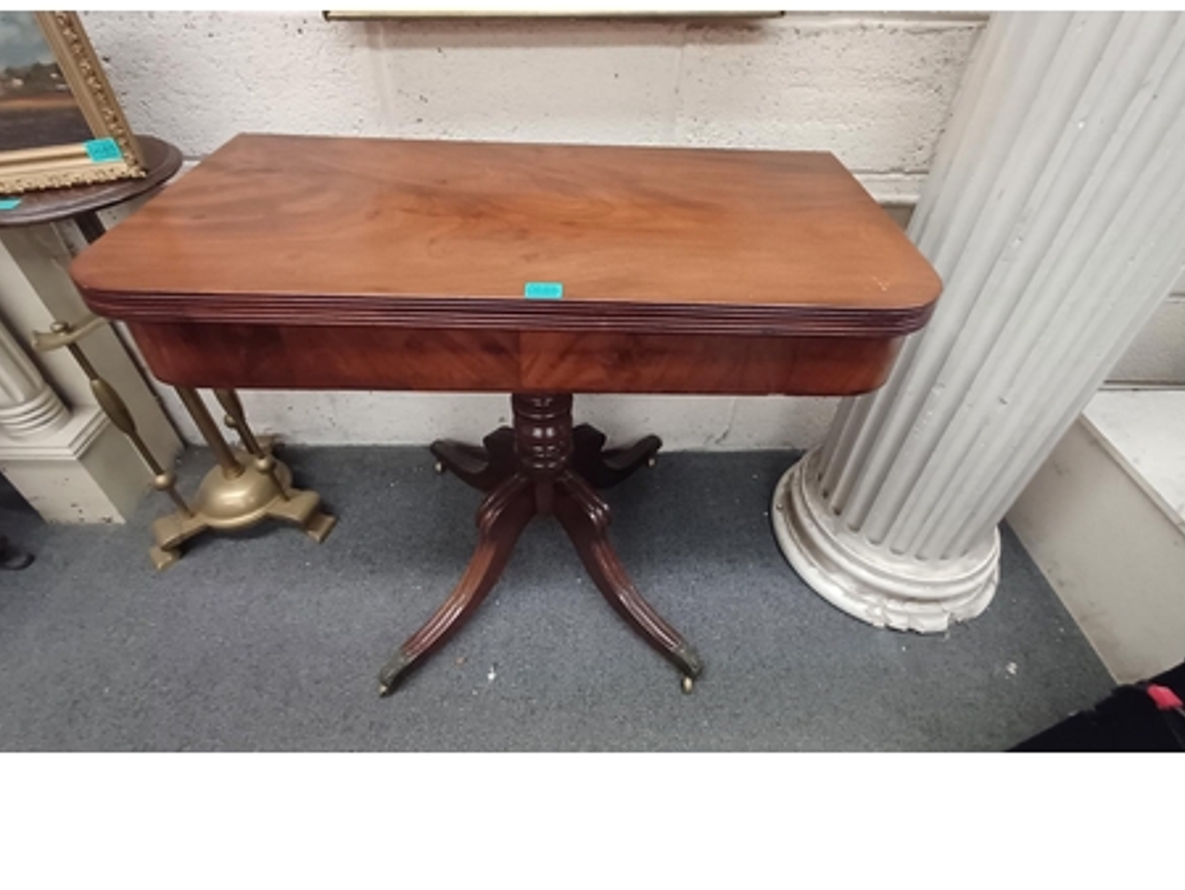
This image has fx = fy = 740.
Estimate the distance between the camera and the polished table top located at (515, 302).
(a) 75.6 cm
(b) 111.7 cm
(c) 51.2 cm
(a)
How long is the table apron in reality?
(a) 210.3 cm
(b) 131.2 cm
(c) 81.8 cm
(c)
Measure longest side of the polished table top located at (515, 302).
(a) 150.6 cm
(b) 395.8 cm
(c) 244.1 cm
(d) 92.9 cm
(d)
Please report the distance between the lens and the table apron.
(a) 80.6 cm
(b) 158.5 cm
(a)
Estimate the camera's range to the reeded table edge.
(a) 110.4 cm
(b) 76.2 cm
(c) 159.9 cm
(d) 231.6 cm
(b)
